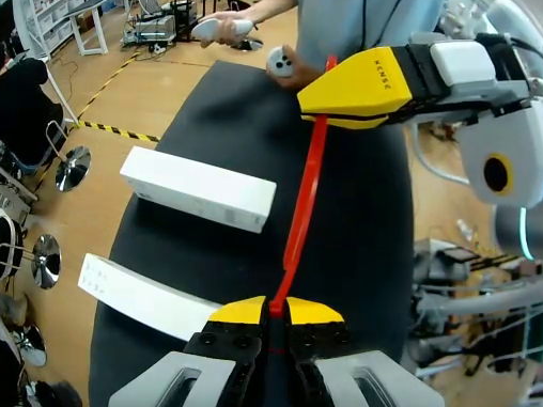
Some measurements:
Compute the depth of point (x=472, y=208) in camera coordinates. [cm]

That's 166.4 cm.

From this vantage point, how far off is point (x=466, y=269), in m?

Close to 0.977 m.

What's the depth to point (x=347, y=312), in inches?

About 16.4 in from the camera.

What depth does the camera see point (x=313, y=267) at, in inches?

17.4 in from the camera.

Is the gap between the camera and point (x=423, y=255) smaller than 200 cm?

yes

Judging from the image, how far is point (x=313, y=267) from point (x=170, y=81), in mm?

approx 1930 mm

